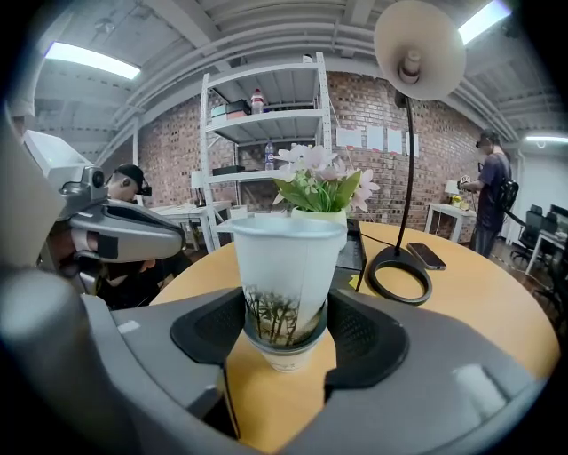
Are the camera and the spot at (346, 185) separated by more than 10 cm? Yes or no? -> Yes.
Depth of the spot at (295, 127) from the viewer in cm? Just the number. -> 100.4
how far away is the spot at (169, 251) from the camera in this shot
In cm, please. Just the number. -> 9.8
i need the depth for the spot at (357, 210)
In cm, please. Just the number. -> 148.6
